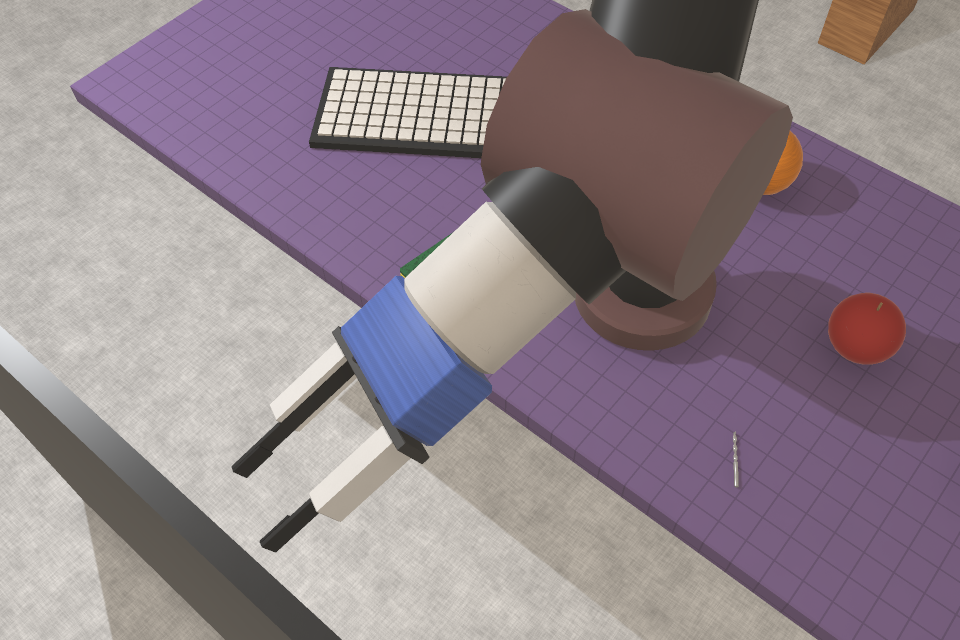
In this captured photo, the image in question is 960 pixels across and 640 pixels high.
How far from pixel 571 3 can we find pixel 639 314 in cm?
171.9

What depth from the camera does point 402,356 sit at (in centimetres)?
48.9

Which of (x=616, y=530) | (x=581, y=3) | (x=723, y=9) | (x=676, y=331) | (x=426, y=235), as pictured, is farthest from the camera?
(x=581, y=3)

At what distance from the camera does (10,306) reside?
6.300 feet

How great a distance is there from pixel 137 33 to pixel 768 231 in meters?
1.922

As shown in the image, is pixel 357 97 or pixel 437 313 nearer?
pixel 437 313

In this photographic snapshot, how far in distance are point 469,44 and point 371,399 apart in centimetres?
81.6

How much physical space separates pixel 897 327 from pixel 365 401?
3.598 ft

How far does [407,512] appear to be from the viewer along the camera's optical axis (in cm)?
165.6

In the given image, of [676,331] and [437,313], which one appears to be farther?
[676,331]

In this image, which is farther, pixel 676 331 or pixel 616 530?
pixel 616 530

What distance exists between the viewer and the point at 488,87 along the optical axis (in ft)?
3.737

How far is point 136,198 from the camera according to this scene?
2080 mm

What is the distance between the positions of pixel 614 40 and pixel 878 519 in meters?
0.574

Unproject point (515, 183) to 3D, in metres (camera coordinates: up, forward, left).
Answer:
(0.068, 0.466, -0.018)

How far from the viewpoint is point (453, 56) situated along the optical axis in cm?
119.5

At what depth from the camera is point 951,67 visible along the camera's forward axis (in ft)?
7.475

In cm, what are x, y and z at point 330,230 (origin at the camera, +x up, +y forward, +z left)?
(9.9, 103.7, 16.5)

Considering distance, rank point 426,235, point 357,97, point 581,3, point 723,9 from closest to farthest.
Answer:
point 723,9
point 426,235
point 357,97
point 581,3

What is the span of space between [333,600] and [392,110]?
0.862m

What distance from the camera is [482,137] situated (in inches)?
42.93

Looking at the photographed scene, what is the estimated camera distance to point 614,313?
0.927 m

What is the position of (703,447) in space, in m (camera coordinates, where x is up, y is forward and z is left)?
(-0.120, 0.882, -0.210)
